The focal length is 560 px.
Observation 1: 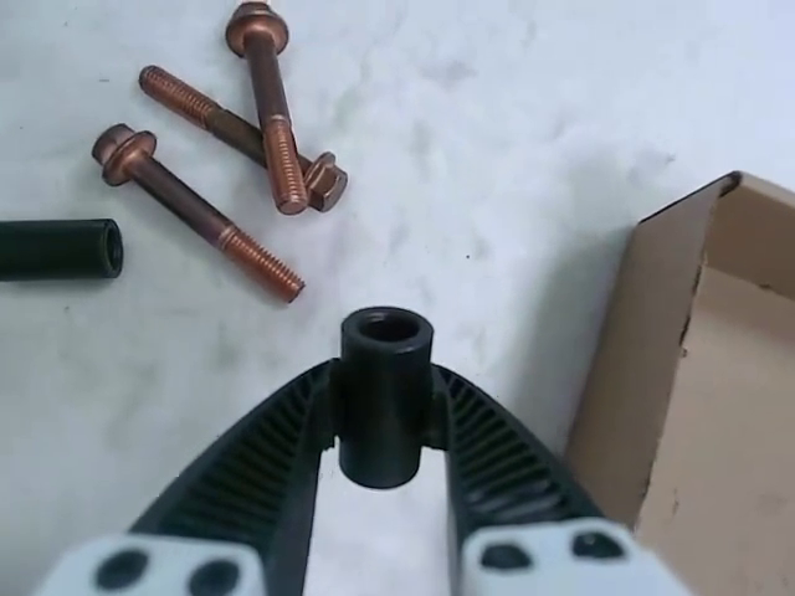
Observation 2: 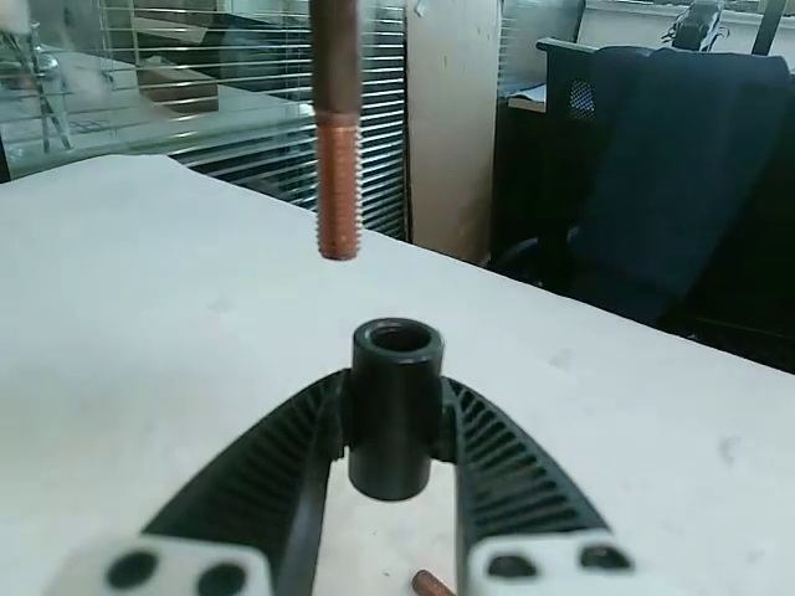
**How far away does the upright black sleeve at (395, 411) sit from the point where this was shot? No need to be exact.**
5 inches

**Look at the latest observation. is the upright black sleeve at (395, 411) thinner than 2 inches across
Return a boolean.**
True

